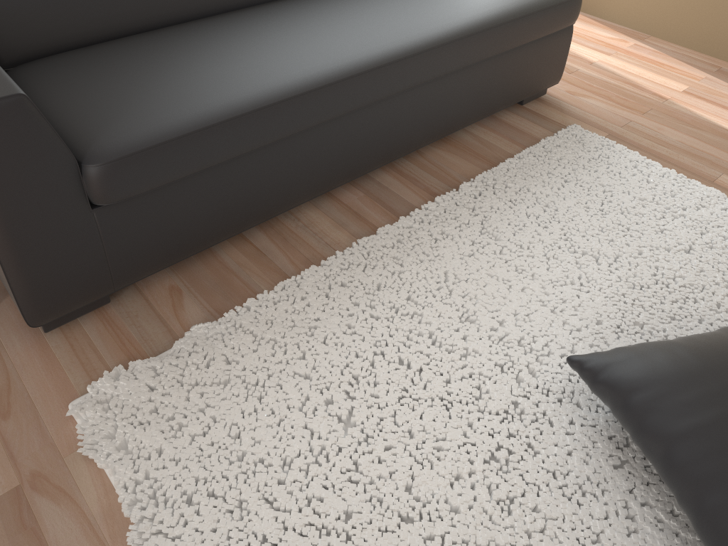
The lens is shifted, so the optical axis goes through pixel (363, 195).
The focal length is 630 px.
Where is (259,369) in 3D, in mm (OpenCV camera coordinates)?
(-246, 408, 1470)

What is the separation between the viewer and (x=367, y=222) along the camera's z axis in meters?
1.98

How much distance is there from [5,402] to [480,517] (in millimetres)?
1066

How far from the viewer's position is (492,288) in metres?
1.73

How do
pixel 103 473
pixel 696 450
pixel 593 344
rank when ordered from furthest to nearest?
pixel 593 344
pixel 103 473
pixel 696 450

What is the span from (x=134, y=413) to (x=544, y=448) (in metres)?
0.89

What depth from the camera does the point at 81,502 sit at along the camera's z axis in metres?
1.24

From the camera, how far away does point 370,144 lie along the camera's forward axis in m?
2.02

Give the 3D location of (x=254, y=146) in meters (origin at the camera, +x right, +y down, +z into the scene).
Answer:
(-0.29, -0.13, 1.65)

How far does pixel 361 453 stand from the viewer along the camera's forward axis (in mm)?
1306

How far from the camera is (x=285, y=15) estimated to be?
2.07 meters

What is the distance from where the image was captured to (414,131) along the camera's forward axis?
2.14 m

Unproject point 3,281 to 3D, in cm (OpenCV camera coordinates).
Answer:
(-86, 21, 149)

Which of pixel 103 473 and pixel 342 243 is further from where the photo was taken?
pixel 342 243

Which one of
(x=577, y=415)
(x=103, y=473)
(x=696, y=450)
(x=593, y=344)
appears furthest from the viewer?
(x=593, y=344)

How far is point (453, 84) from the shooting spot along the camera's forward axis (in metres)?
2.17

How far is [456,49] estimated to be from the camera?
80.3 inches

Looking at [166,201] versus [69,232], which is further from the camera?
[166,201]

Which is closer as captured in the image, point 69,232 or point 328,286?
point 69,232

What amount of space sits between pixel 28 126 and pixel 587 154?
5.95 feet

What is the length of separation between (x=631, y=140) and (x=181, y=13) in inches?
68.0

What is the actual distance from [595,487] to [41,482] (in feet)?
3.68

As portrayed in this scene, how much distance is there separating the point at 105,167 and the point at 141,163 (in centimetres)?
8
